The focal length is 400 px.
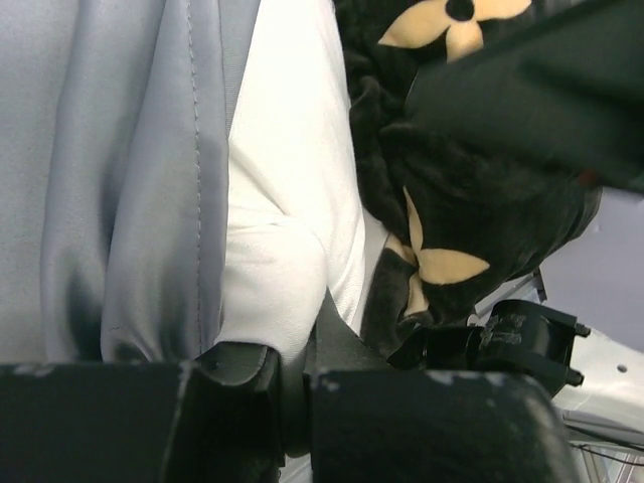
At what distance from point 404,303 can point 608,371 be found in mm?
178

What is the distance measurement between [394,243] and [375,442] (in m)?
0.413

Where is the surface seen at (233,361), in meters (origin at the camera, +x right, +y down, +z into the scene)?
(-0.017, 0.022, 0.077)

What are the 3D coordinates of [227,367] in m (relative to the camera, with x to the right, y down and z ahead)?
(-0.017, 0.022, 0.073)

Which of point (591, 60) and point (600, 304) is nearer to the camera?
point (591, 60)

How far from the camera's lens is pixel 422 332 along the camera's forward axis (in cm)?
42.5

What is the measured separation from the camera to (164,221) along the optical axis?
0.387 ft

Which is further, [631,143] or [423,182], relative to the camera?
[423,182]

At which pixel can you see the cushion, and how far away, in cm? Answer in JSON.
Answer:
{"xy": [463, 201], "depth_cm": 37.9}

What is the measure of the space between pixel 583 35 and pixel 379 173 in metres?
0.307

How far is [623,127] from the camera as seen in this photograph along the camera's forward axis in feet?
0.397

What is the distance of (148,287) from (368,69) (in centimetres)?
38.2

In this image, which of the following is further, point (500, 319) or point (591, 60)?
point (500, 319)

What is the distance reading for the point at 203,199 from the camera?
122mm

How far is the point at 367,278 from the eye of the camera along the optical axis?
41.7 cm

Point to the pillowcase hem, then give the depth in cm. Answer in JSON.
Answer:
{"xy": [196, 171], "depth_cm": 12.3}

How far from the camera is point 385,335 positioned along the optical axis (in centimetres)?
39.1

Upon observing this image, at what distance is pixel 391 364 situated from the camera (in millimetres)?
405

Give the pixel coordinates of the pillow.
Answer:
[292, 161]

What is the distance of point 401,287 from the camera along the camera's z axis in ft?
1.359
